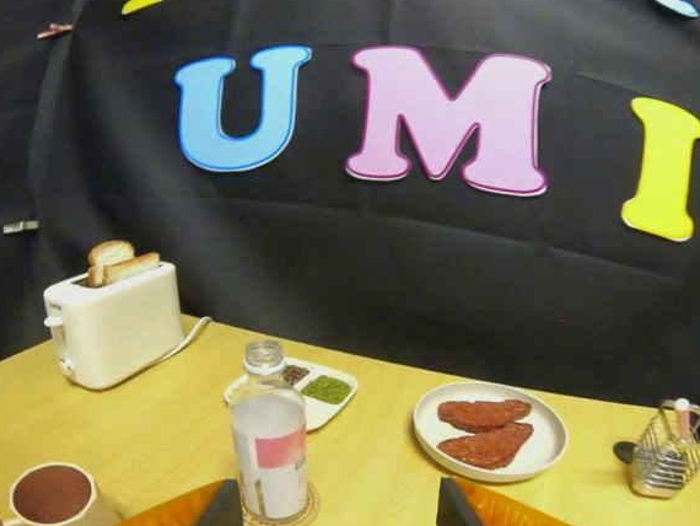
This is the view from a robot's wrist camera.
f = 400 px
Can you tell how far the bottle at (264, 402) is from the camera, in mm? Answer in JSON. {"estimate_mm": 263}
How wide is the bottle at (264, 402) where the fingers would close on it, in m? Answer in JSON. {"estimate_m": 0.052}
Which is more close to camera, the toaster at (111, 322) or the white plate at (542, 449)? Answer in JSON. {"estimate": "white plate"}
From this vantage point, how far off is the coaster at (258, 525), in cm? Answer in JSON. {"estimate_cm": 29.3}
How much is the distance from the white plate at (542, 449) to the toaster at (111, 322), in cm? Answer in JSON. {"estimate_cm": 58.6}
